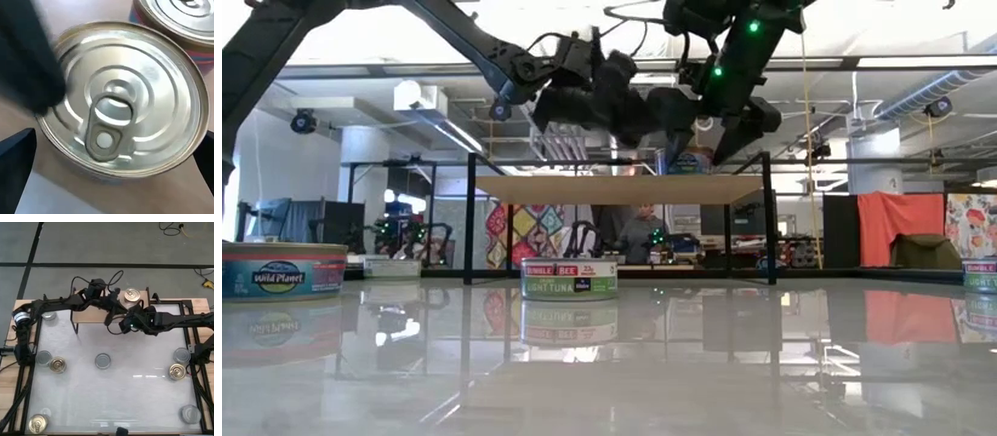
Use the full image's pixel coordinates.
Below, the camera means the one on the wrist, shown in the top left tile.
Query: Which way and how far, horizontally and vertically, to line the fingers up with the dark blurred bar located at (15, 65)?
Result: Left by 3.1 cm, then up by 4.6 cm
